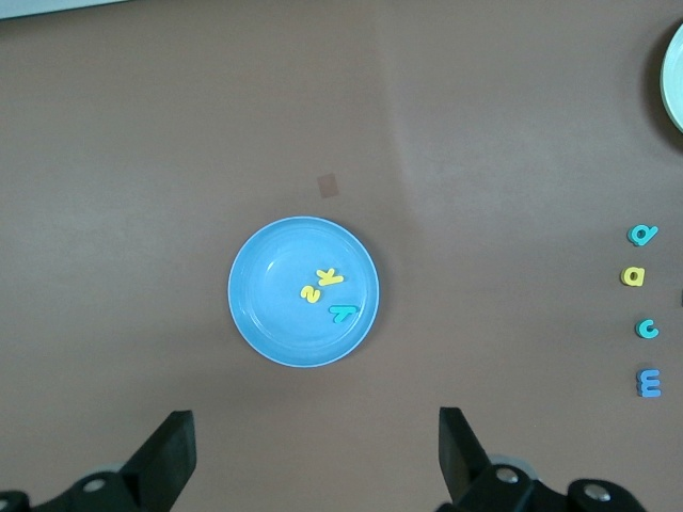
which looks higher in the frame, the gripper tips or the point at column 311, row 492 The gripper tips.
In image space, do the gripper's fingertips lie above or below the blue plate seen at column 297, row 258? Below.
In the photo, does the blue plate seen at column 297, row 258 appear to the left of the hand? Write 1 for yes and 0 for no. 1
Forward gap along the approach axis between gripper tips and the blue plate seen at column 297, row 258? 395 millimetres.
